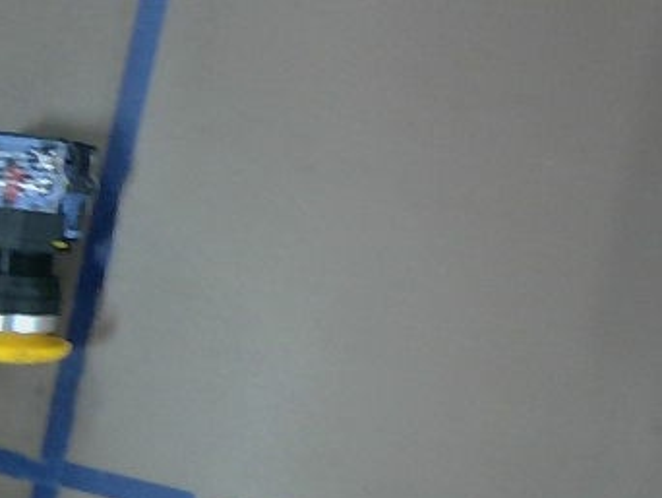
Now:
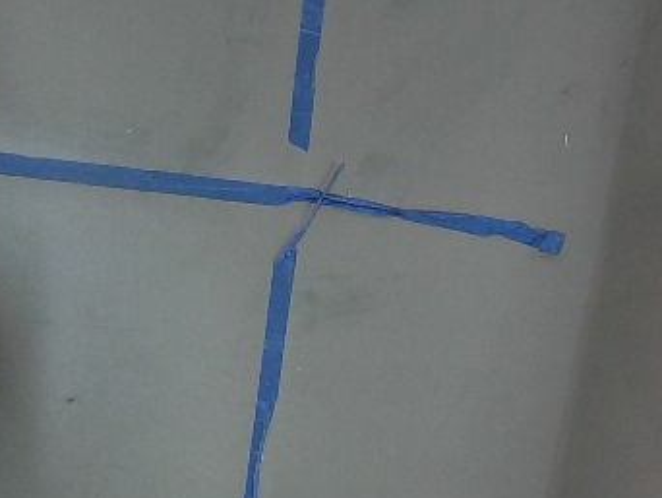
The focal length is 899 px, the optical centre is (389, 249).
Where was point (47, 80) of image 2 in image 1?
[422, 452]
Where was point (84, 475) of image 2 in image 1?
out of view
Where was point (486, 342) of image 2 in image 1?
out of view
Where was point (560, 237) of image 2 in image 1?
out of view
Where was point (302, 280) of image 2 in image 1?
out of view
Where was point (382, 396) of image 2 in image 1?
out of view
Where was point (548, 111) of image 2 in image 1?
out of view
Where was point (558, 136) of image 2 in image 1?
out of view
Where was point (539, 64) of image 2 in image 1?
out of view
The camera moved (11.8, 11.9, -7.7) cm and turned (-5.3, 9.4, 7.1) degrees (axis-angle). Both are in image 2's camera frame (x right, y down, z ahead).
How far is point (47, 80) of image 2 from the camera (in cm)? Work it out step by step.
Match in image 1: (422, 452)
Lens distortion: small
Corrected for the turn = (422, 452) rotated by (5.3, -9.4, -7.1) degrees = (294, 371)
Disparity in y = 371 - 80 = 291 px
Pixels from centre = 371 - 249 = 122 px
Depth = (focal length * move down - pixels from centre * move ahead) / disparity = (899 * 11.9 - 122 * (-7.7)) / 291 = (10698.1 - (-939.4)) / 291 = 11637.5 / 291 = 40.0 cm
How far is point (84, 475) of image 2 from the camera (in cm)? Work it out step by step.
Match in image 1: out of view, so can't triangulate
Estimated depth ~ 43.4 cm
